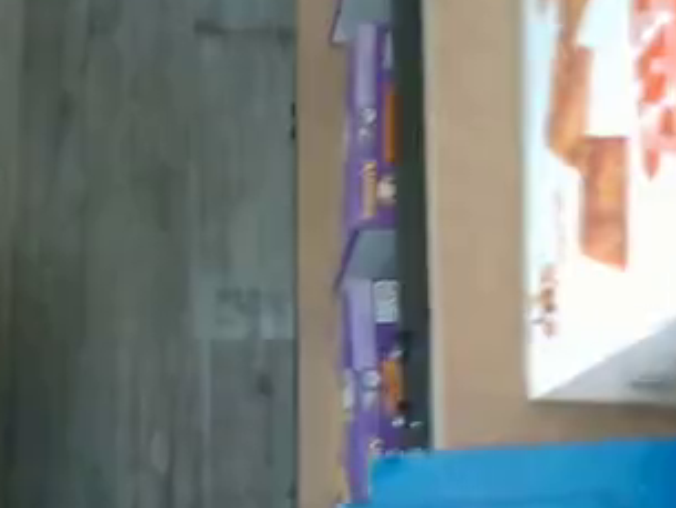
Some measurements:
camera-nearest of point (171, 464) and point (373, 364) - Point (373, 364)
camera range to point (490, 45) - 37 cm
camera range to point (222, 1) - 115 cm
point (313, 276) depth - 103 cm
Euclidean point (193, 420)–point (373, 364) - 29 cm
